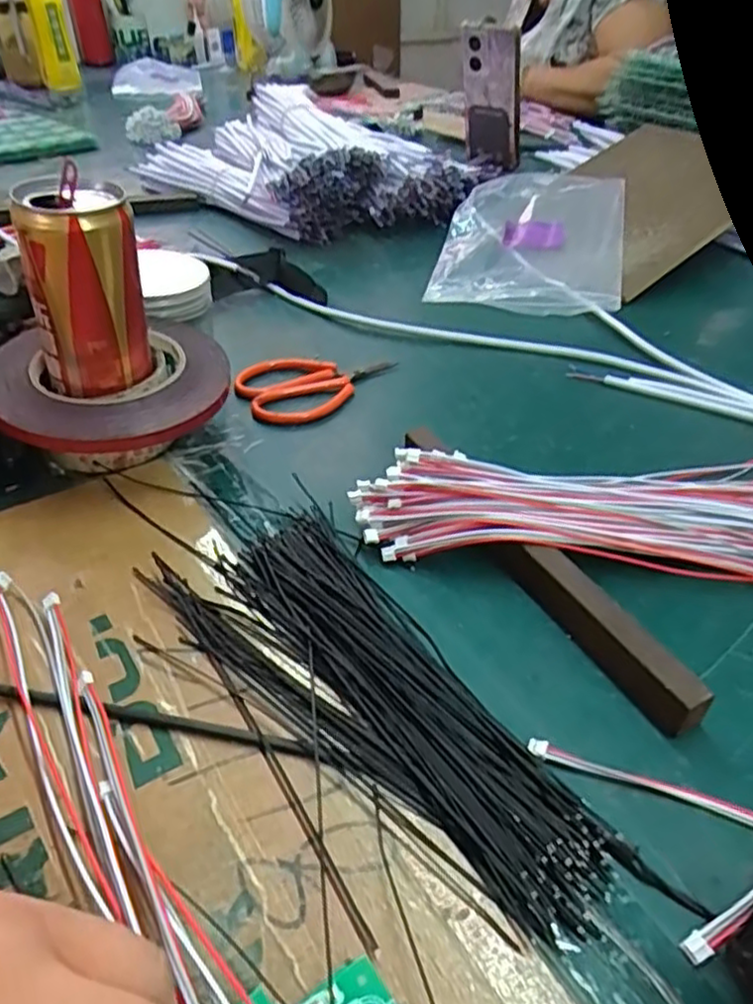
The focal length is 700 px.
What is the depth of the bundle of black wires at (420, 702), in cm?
29.2
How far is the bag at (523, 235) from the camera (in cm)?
69.1
